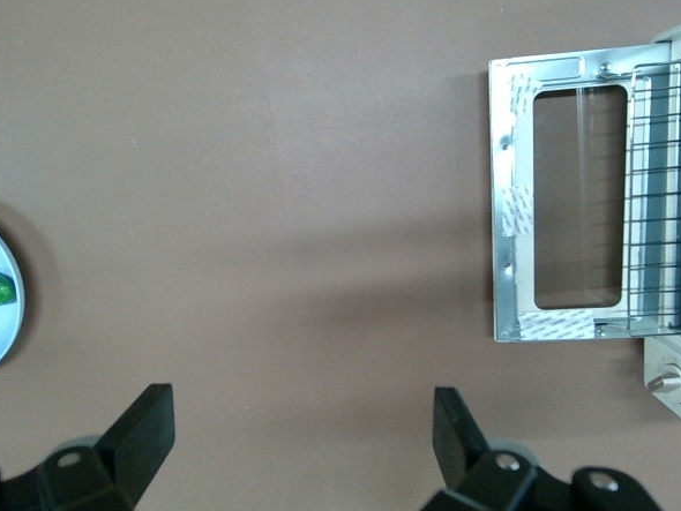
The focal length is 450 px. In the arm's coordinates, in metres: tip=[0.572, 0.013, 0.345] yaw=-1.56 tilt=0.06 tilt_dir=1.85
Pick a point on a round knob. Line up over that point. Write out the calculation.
Round knob: pixel (672, 381)
Where the gripper would land: (350, 236)
Error right in the picture ≈ 0.307 m
Error up in the picture ≈ -0.130 m
Picture right, in the arm's axes = (cos(yaw), sin(yaw)) = (cos(-1.56), sin(-1.56)) = (0.011, -1.000)
Picture up, in the arm's axes = (-sin(yaw), cos(yaw)) = (1.000, 0.011)
Move = error right · picture right + error up · picture up = 0.307 · (0.011, -1.000) + (-0.130) · (1.000, 0.011) = (-0.127, -0.308) m
Target = tip + move = (0.572, 0.013) + (-0.127, -0.308) = (0.445, -0.295) m
Distance to move = √((-0.127)² + (-0.308)²) = 0.333 m
Already lined up (within 0.02 m)? 0.333 ≥ 0.02, so no
